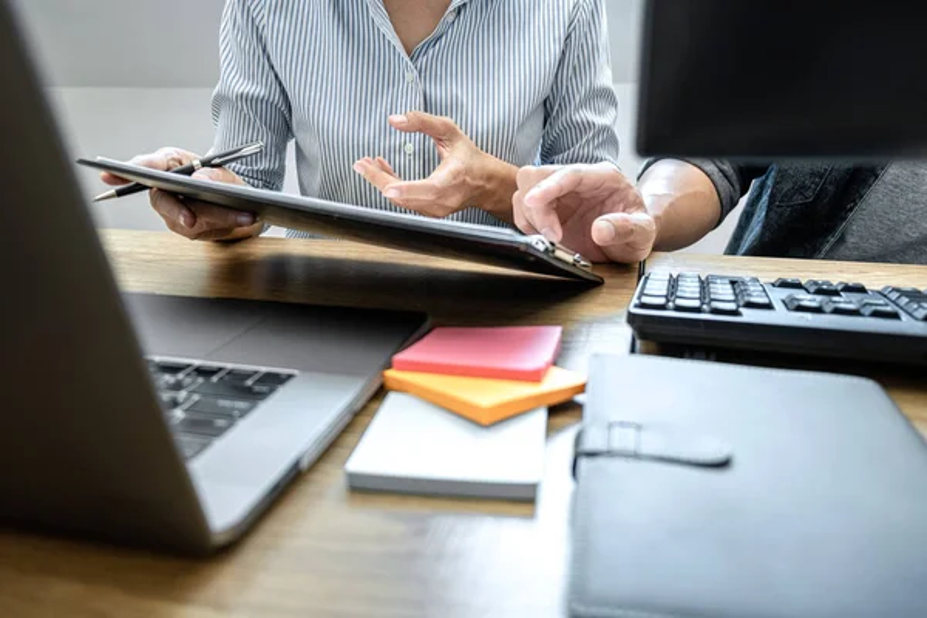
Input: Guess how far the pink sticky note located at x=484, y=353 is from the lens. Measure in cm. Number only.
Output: 41.9
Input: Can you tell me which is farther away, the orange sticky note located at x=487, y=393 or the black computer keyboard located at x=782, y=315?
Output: black computer keyboard
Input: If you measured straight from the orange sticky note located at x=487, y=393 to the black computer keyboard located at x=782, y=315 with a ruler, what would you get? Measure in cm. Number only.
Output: 16.8
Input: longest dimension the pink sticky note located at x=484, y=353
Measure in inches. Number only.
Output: 3.1
